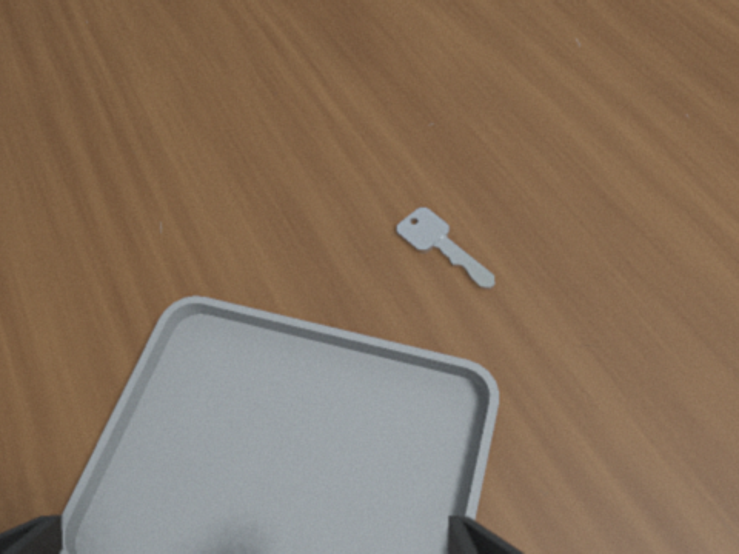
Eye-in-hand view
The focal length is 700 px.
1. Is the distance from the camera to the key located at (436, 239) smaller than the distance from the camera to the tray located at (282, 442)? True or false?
False.
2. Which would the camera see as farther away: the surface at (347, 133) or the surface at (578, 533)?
The surface at (347, 133).
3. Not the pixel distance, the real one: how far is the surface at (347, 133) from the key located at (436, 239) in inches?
3.2 inches.
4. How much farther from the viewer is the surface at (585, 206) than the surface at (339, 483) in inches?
2.5 inches.
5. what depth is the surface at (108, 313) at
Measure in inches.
11.9 inches.
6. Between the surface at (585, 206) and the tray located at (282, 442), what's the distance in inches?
6.8 inches.
